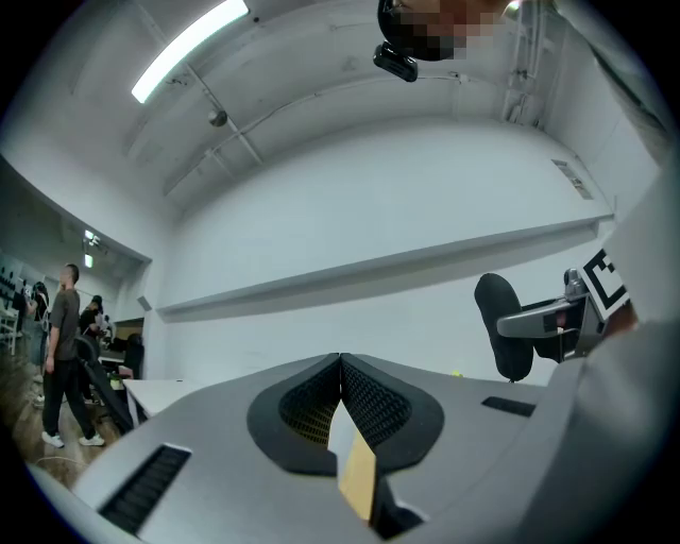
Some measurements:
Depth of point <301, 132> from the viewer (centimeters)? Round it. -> around 140 cm
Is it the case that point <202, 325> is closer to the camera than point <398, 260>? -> no
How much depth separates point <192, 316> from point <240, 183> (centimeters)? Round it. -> around 32 cm
